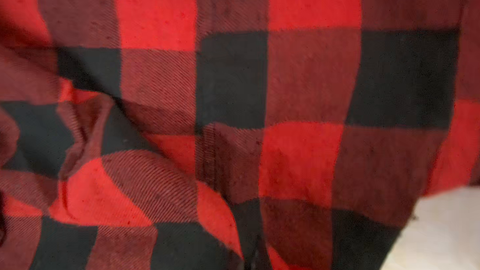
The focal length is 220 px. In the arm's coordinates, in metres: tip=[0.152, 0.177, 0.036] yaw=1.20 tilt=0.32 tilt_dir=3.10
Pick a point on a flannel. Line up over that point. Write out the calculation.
Flannel: at (208, 98)
Spot straight below the gripper: (247, 217)
Offset right in the picture ≈ -0.019 m
Offset up in the picture ≈ 0.058 m
Picture right, in the arm's axes = (cos(yaw), sin(yaw)) = (cos(1.20), sin(1.20)) = (0.362, 0.932)
Picture up, in the arm's axes = (-sin(yaw), cos(yaw)) = (-0.932, 0.362)
Move = offset right · picture right + offset up · picture up = -0.019 · (0.362, 0.932) + 0.058 · (-0.932, 0.362) = (-0.061, 0.003) m
Goal = tip + move = (0.152, 0.177) + (-0.061, 0.003) = (0.091, 0.180) m
Length of the move = √((-0.061)² + 0.003²) = 0.061 m
Lined up to begin with (within 0.02 m)? 0.061 ≥ 0.02, so no
